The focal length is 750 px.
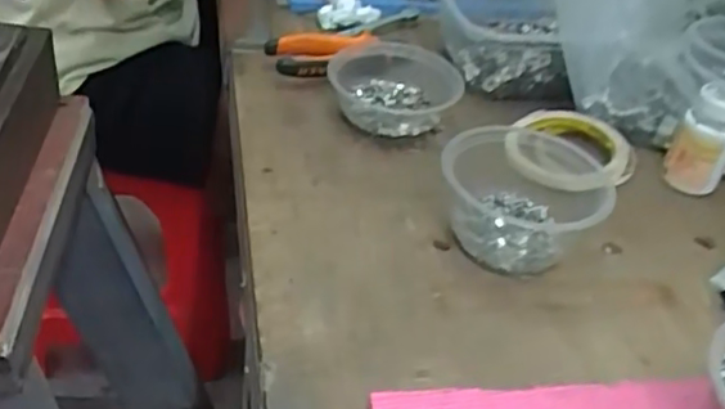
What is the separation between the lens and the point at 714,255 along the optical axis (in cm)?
58.4

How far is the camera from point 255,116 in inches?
25.44

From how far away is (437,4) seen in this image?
811 millimetres

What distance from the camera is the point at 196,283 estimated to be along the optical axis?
3.836 feet

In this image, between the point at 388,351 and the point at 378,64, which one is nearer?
the point at 388,351

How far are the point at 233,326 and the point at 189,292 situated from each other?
9.6 cm

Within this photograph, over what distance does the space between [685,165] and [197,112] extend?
1.724 ft

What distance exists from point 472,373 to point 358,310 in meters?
0.08

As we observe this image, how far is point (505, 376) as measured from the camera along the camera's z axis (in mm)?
456

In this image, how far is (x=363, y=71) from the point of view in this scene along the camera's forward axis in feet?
2.25

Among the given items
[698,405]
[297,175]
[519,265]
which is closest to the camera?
[698,405]

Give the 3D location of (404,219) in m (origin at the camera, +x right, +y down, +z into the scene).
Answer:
(0.030, 0.011, 0.556)

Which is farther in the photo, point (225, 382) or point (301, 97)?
point (225, 382)

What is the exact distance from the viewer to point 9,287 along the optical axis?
509 millimetres

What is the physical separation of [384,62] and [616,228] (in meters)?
0.25

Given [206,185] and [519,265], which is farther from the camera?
[206,185]

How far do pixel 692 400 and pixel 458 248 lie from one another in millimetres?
171

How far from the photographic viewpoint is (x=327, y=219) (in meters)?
0.55

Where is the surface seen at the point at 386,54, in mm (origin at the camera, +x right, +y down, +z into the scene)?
(22, -138, 697)

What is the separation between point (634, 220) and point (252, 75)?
0.35 m

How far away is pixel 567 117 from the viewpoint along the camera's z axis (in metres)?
0.66

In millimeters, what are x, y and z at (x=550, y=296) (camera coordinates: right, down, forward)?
(126, 62, 522)

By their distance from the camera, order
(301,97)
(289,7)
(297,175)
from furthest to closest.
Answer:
(289,7) > (301,97) > (297,175)
